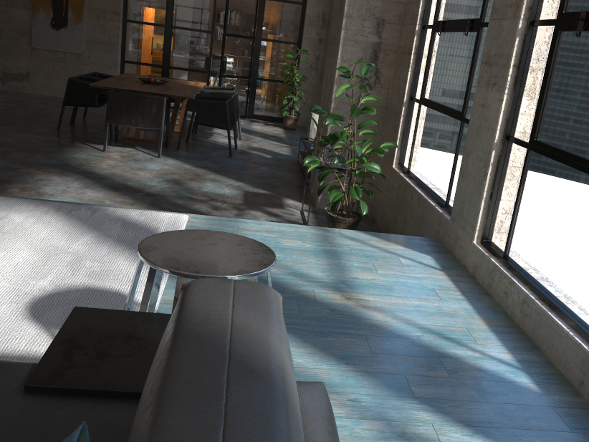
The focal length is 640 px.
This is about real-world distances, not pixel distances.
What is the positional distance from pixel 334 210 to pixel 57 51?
874 cm

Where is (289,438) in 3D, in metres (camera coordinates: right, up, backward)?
(-0.01, -0.29, -0.84)

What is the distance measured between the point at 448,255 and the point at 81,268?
2207 millimetres

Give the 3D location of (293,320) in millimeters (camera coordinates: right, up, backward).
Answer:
(-4, -438, -2794)

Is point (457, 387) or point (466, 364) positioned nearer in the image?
point (457, 387)

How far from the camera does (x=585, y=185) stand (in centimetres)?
270

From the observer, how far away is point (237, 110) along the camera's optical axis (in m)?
9.70

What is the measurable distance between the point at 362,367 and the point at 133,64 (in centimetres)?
1101

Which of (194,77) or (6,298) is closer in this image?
(6,298)

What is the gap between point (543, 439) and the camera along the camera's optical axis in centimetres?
212

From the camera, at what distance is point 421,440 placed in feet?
6.68

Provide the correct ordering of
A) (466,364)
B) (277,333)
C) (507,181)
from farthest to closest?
1. (507,181)
2. (466,364)
3. (277,333)

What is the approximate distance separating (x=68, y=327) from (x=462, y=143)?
323 centimetres

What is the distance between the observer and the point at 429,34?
5.35 m

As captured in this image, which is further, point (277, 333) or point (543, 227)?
point (543, 227)

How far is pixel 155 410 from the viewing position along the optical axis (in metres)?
0.88

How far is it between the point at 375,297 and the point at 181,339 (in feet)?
7.20

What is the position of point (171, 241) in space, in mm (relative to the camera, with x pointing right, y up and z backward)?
(-412, -67, -2149)

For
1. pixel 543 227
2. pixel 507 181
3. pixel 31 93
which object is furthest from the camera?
pixel 31 93

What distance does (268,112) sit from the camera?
12759 mm

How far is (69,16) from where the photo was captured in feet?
38.6

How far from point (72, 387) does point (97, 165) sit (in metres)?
6.10

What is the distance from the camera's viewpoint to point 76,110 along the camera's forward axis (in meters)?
9.51
